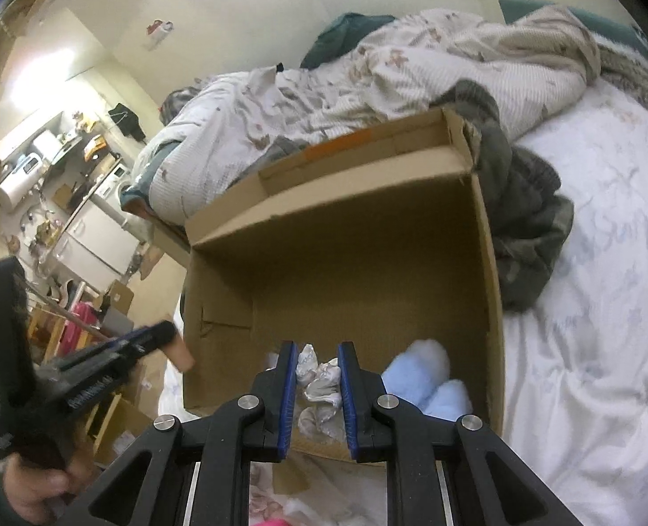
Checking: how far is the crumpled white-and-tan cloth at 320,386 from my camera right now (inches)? 4.0
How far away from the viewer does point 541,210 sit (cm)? 20.1
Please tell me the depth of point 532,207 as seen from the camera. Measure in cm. 20.3
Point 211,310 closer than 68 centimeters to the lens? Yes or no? Yes
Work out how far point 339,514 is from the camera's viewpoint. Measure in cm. 17.8
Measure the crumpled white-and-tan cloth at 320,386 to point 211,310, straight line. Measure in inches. 9.0
